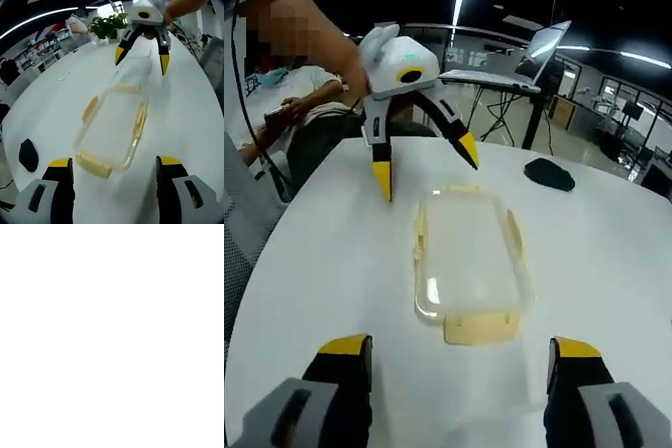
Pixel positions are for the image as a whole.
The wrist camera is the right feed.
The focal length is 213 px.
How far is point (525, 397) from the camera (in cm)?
12.9
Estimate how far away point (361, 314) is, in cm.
16.2
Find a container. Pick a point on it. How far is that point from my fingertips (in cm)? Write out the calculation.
Where the fingertips would meet: at (474, 322), depth ≈ 12.8 cm
Container: at (470, 255), depth ≈ 22.3 cm
Ahead = object depth - fingertip depth = 22.3 - 12.8 = 9.5 cm
Right of the fingertips ≈ 0.3 cm
Down from the fingertips ≈ -3.4 cm
Total distance = √(ahead² + right² + down²) = √(9.5² + 0.3² + (-3.4)²) = 10.1 cm
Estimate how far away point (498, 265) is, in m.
0.22
